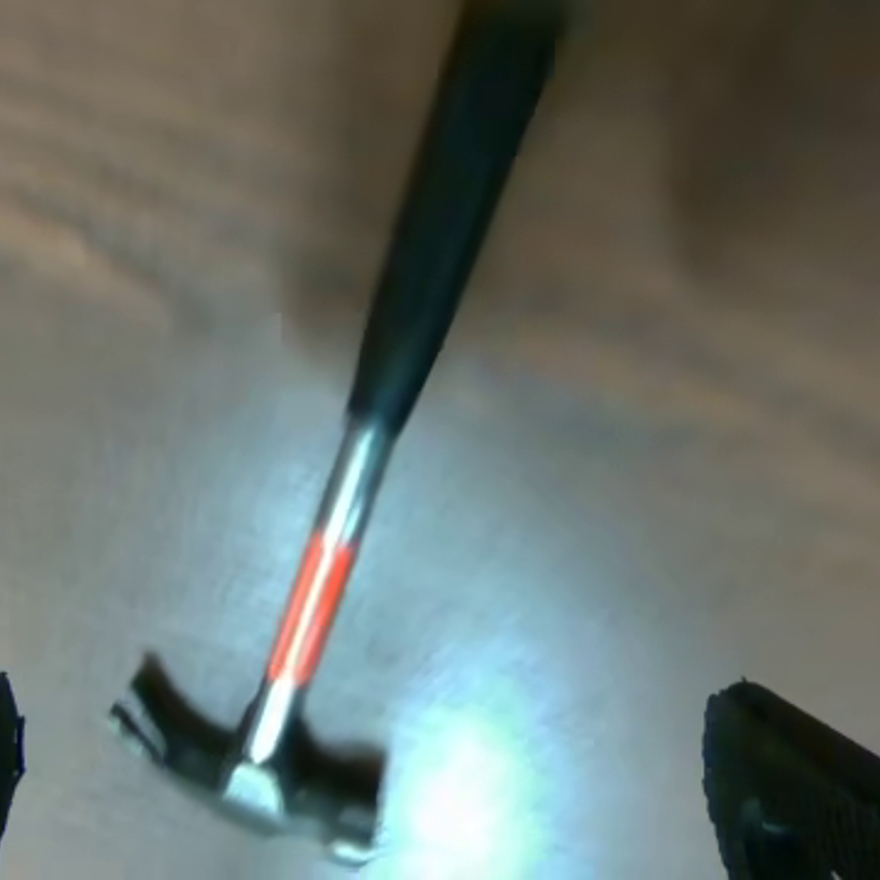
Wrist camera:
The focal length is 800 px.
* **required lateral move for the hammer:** left
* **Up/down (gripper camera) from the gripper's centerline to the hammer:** down
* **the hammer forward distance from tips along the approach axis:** 6 cm
